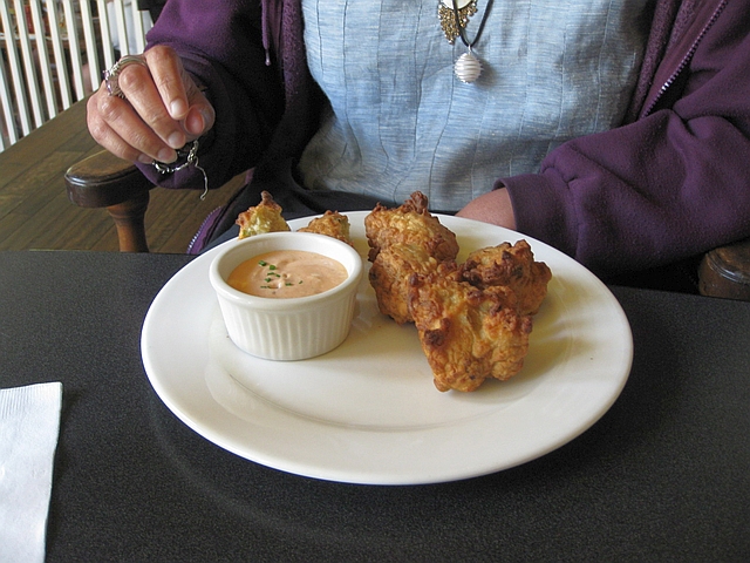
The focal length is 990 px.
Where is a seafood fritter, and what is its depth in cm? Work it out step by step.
Pixel: (468, 330)
Edge pixels: (410, 278), (516, 373)
Size in pixels = √((516 − 410)² + (373 − 278)²) = 142 px
Physical size ≈ 6.8 cm
Distance from the camera = focal length × physical size / size in pixels = 990 × 6.8 / 142 = 47.4 cm
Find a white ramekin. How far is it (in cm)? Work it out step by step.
Pixel: (291, 313)
Edge pixels: (217, 296), (354, 305)
Size in pixels = √((354 − 217)² + (305 − 296)²) = 137 px
Physical size ≈ 7.0 cm
Distance from the camera = focal length × physical size / size in pixels = 990 × 7.0 / 137 = 50.6 cm
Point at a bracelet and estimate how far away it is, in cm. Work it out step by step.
Pixel: (183, 163)
Edge pixels: (151, 161), (208, 176)
Size in pixels = √((208 − 151)² + (176 − 161)²) = 59 px
Physical size ≈ 4.1 cm
Distance from the camera = focal length × physical size / size in pixels = 990 × 4.1 / 59 = 68.8 cm
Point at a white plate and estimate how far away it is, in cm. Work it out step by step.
Pixel: (390, 380)
Edge pixels: (155, 387), (626, 377)
Size in pixels = √((626 − 155)² + (387 − 377)²) = 471 px
Physical size ≈ 22.5 cm
Distance from the camera = focal length × physical size / size in pixels = 990 × 22.5 / 471 = 47.3 cm
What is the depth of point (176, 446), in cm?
45.1
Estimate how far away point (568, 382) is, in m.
0.474
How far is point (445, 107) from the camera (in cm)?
70.9
